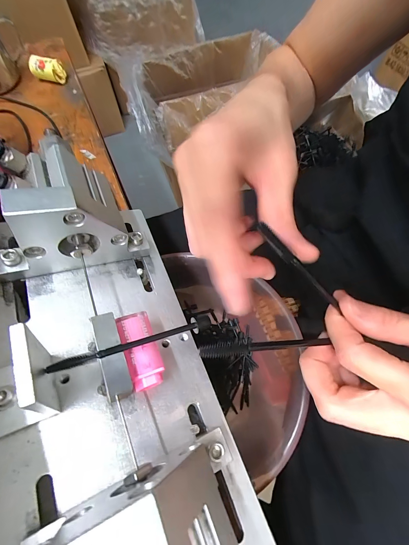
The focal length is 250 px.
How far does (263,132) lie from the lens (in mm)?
128

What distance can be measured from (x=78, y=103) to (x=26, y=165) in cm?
23.2

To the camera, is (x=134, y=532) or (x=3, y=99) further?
(x=3, y=99)

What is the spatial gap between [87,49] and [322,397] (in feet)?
4.993

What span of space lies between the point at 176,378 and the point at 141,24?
141.7 cm

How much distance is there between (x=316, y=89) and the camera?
26.9 cm

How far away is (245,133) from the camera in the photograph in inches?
4.84

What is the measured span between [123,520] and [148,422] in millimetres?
76

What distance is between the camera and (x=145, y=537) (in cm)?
8.9

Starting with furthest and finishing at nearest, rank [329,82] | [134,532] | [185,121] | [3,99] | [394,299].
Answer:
[185,121], [3,99], [329,82], [394,299], [134,532]

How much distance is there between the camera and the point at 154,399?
17.2 centimetres

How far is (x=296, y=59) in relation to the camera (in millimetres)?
255

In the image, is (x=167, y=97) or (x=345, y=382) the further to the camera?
(x=167, y=97)

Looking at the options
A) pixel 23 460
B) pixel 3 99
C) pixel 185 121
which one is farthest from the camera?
pixel 185 121

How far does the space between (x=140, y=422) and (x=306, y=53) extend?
0.353m

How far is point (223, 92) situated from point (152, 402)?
869mm

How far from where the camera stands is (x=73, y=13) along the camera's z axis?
1.009m

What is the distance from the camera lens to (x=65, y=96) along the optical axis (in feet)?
1.123

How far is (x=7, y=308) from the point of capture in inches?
6.90

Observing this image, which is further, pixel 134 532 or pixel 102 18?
pixel 102 18

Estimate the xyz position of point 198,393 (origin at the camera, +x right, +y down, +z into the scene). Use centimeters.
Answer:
(-0.5, 8.6, 18.1)

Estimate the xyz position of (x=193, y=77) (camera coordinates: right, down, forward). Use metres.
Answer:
(-0.042, -0.722, 0.939)

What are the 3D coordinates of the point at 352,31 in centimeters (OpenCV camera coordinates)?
(12.8, -20.8, 21.9)
